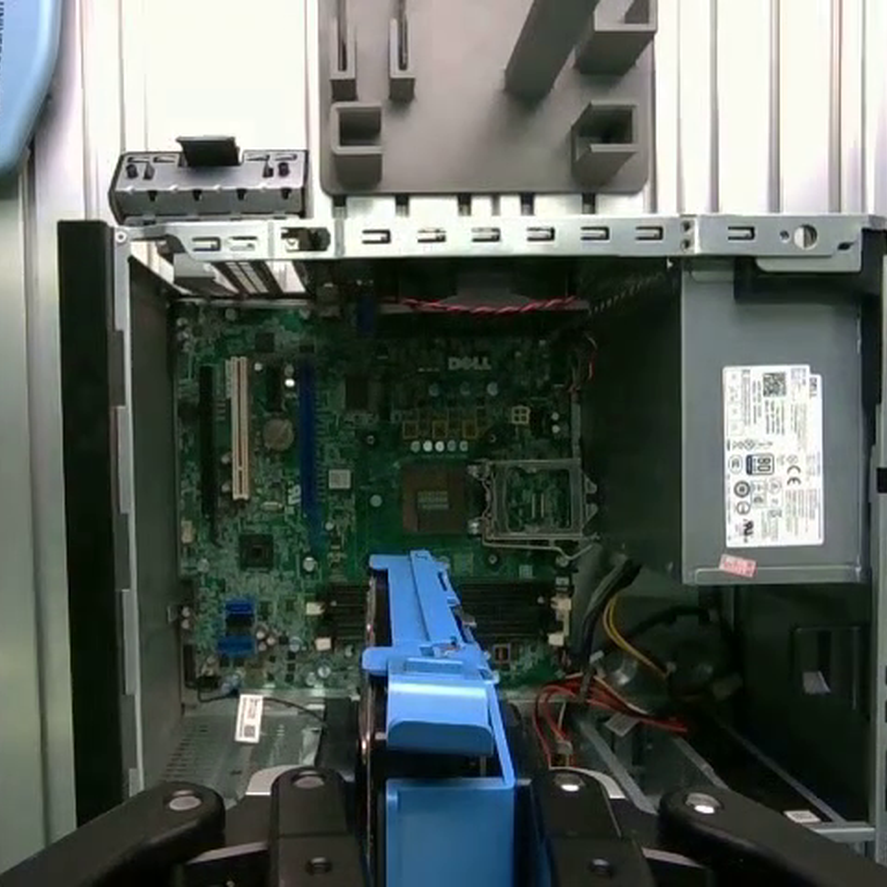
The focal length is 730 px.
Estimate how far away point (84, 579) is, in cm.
29.6
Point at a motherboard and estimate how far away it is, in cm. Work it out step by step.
Location: (350, 435)
Opposite edges: (180, 496), (588, 496)
Size in the image = 588 − 180 = 408 px
True size ≈ 24.6 cm
Distance = focal length × true size / size in the image = 730 × 24.6 / 408 = 44.0 cm
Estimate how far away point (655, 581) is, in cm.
46.3
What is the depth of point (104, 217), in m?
0.459
